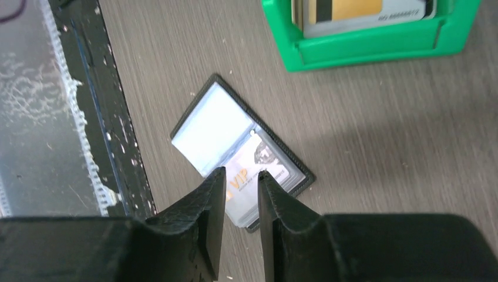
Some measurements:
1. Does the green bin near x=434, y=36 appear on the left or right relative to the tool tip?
right
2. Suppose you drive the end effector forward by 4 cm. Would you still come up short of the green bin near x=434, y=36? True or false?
true
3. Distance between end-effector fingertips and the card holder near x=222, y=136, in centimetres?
13.6 cm
